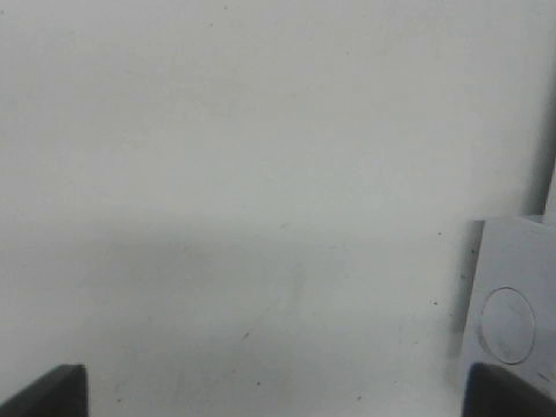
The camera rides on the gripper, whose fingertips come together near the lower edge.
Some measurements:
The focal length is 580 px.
1. Lateral shift needed to align the end effector with the round button @ column 506, row 320?
a) 11 cm left
b) 11 cm right
b
2. Robot self-check: advance 9.8 cm in gripper direction; still short of the round button @ column 506, row 320?
a) Yes
b) No
a
